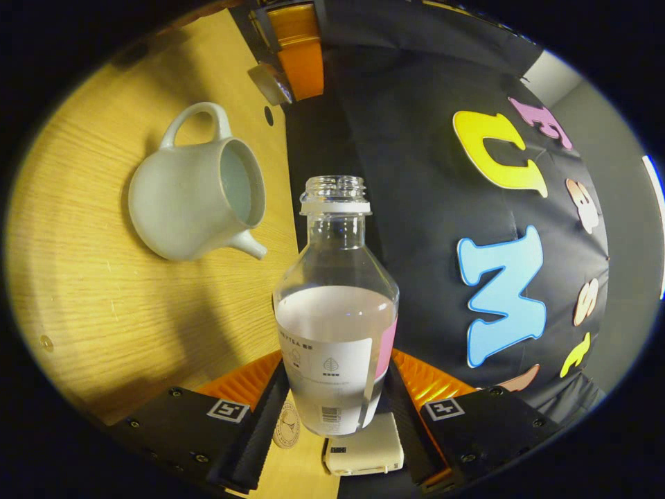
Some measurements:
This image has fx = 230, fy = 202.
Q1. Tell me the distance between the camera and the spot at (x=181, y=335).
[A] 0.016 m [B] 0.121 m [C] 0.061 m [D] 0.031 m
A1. [B] 0.121 m

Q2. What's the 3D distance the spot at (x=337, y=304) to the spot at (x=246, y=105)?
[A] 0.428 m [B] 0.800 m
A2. [A] 0.428 m

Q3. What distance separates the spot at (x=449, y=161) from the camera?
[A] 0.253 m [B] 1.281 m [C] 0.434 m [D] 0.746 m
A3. [C] 0.434 m

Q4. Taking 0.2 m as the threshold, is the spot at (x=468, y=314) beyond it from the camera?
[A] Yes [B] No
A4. [A] Yes

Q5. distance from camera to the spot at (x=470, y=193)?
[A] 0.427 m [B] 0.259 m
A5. [A] 0.427 m

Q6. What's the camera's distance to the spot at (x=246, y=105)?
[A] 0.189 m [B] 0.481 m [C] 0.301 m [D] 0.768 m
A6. [C] 0.301 m

